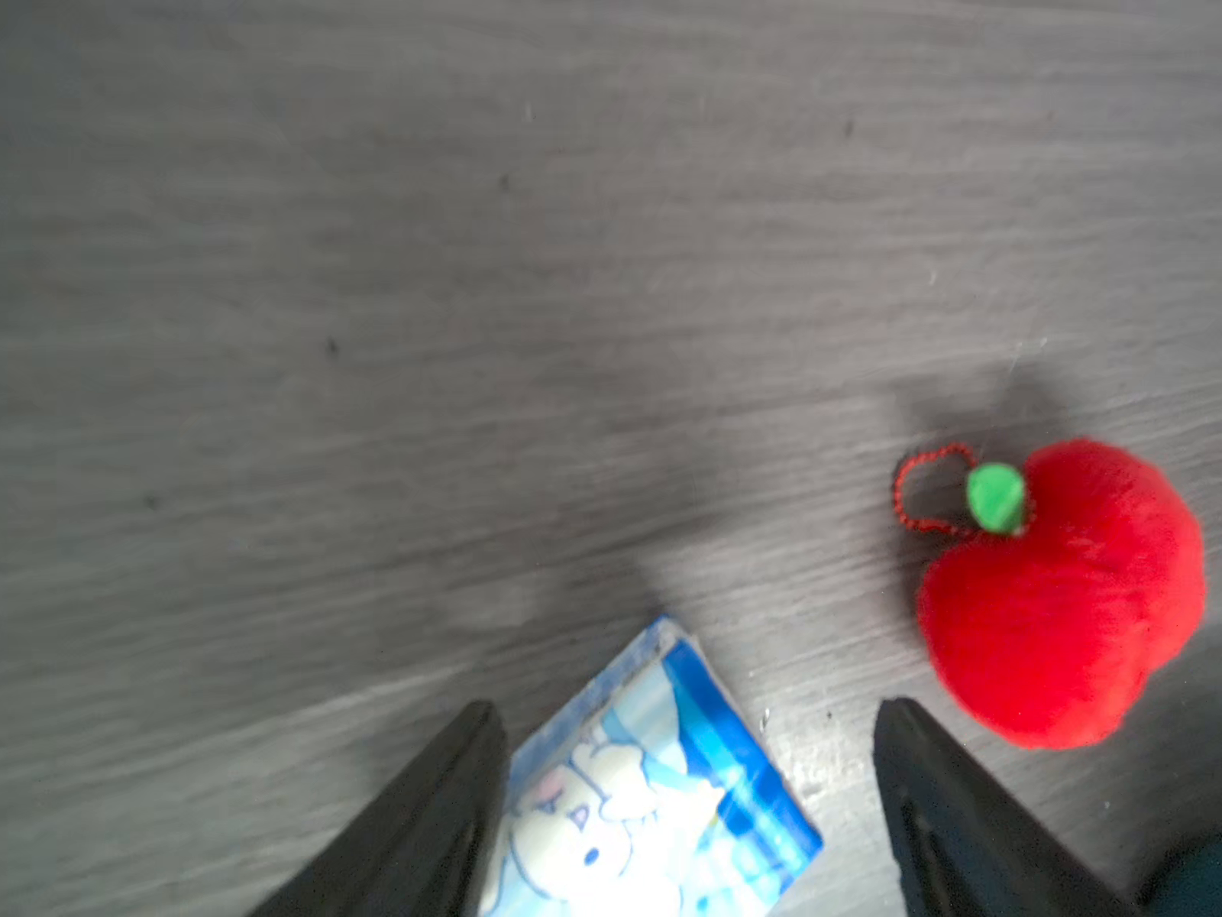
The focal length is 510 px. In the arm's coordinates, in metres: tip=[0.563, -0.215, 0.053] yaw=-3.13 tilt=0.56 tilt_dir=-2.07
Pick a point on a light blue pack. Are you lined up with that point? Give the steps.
Light blue pack: pixel (648, 794)
Where the gripper would land: (677, 730)
Gap right in the picture: about -0.006 m
Gap up in the picture: about -0.010 m
Picture right, in the arm's axes = (cos(yaw), sin(yaw)) = (cos(-3.13), sin(-3.13)) = (-1.000, -0.012)
Picture up, in the arm's axes = (-sin(yaw), cos(yaw)) = (0.012, -1.000)
Move = gap right * picture right + gap up * picture up = -0.006 * (-1.000, -0.012) + (-0.010) * (0.012, -1.000) = (0.006, 0.010) m
Goal = tip + move = (0.563, -0.215) + (0.006, 0.010) = (0.569, -0.205) m
Length of the move = sqrt(0.006^2 + 0.010^2) = 0.012 m
Lined up (within 0.02 m)? 0.012 < 0.02, so yes
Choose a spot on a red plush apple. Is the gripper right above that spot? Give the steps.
Red plush apple: pixel (1061, 594)
Where the gripper would land: (677, 730)
Gap right in the picture: about 0.088 m
Gap up in the picture: about 0.018 m
Picture right, in the arm's axes = (cos(yaw), sin(yaw)) = (cos(-3.13), sin(-3.13)) = (-1.000, -0.012)
Picture up, in the arm's axes = (-sin(yaw), cos(yaw)) = (0.012, -1.000)
Move = gap right * picture right + gap up * picture up = 0.088 * (-1.000, -0.012) + 0.018 * (0.012, -1.000) = (-0.088, -0.019) m
Goal = tip + move = (0.563, -0.215) + (-0.088, -0.019) = (0.475, -0.234) m
Length of the move = sqrt((-0.088)^2 + (-0.019)^2) = 0.090 m
Lined up (within 0.02 m)? 0.090 >= 0.02, so no
